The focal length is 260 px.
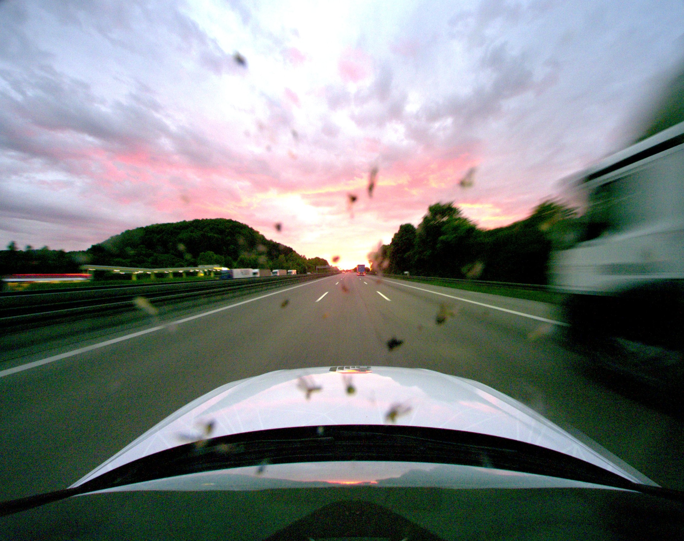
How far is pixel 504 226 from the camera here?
2772 cm

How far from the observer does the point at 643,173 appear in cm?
297

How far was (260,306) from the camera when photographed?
11723 millimetres

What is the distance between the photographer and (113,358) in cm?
470

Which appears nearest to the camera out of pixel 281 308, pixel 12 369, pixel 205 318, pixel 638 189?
pixel 638 189

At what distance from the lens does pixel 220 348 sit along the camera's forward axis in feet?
17.4

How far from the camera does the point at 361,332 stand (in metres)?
6.46

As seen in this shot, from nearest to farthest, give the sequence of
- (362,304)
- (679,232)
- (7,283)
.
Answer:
(679,232)
(362,304)
(7,283)

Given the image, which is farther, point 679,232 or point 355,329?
point 355,329

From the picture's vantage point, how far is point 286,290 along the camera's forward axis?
68.1 ft

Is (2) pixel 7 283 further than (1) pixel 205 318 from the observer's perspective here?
Yes

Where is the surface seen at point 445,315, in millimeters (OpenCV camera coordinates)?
(3392, 1582, 8781)

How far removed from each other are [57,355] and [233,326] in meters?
3.36

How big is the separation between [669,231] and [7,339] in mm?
12075

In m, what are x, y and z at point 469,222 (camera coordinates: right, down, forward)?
(16.45, -6.13, 34.25)

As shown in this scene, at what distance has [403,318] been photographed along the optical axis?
8.33 metres

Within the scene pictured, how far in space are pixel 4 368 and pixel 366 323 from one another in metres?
7.06

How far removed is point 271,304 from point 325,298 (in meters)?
3.55

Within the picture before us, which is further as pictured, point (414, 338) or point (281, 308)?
point (281, 308)

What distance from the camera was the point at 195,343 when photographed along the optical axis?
5.70 meters

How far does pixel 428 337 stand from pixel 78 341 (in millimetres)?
8046

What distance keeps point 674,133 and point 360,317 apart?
729 centimetres

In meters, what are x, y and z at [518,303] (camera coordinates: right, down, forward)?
(7.85, 1.54, 11.70)
